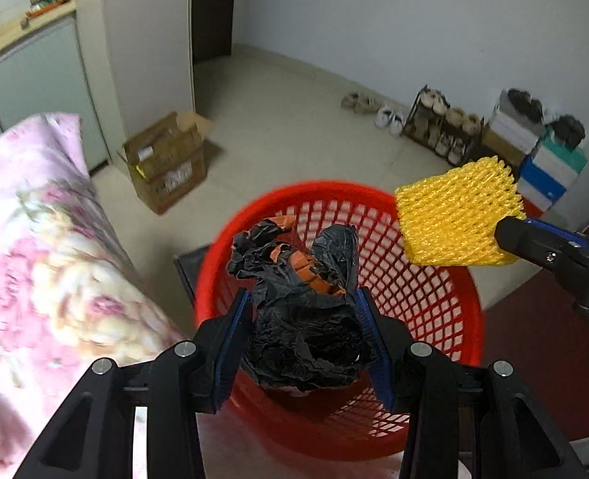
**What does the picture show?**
A gripper holds a yellow fuzzy cloth or sponge near a red lattice basket with a crumpled black plastic bag in it, beside a floral-covered surface, with shoes and boxes on the floor behind.

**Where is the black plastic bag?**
In the red basket

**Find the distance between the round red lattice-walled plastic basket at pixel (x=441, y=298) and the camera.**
222 millimetres

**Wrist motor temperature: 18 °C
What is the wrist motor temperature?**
The wrist motor temperature is 18 °C.

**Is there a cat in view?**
No, there is no cat in view.

